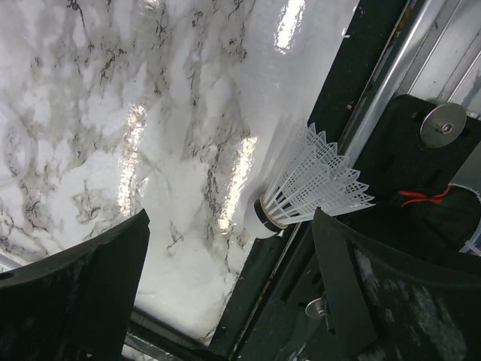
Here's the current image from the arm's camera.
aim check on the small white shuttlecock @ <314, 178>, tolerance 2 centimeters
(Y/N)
N
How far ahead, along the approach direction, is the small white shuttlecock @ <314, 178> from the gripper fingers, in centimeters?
2.7 centimeters
